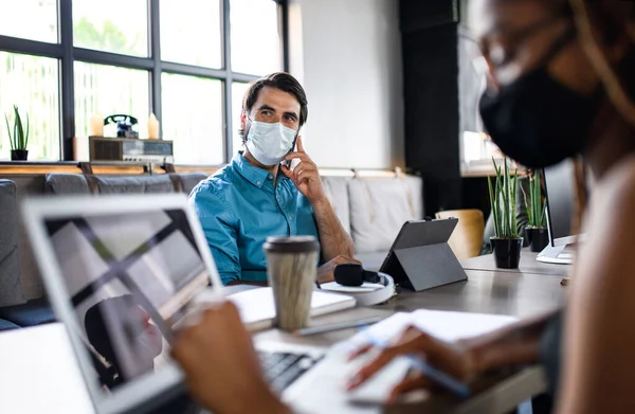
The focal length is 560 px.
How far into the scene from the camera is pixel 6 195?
2.61 meters

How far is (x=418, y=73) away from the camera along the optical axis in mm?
5695

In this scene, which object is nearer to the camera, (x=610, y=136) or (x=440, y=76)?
(x=610, y=136)

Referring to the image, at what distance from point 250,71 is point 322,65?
0.67 m

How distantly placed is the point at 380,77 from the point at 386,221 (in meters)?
1.67

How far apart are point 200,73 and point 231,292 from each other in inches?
137

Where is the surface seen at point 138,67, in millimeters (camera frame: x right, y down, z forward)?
(-1264, -985, 3945)

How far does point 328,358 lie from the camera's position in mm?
716

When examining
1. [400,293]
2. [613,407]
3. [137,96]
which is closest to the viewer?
[613,407]

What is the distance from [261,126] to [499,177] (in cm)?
85

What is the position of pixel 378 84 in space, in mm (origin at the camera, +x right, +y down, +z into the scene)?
(613, -1237, 5641)

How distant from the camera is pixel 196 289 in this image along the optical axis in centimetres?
76

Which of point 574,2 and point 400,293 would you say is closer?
point 574,2

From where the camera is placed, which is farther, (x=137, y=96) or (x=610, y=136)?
(x=137, y=96)

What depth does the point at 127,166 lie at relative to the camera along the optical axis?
3.63m

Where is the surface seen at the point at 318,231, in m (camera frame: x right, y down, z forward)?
(0.00, 0.09, 2.07)

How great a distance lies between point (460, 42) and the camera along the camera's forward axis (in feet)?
17.5

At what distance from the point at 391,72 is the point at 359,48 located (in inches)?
20.3

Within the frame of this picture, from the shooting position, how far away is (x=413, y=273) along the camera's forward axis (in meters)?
1.29

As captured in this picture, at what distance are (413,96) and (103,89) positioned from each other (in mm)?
3172

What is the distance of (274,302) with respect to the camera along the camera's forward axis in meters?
0.90

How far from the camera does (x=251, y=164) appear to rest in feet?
6.66

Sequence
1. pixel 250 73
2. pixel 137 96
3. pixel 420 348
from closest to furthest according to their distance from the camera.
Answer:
pixel 420 348 < pixel 137 96 < pixel 250 73
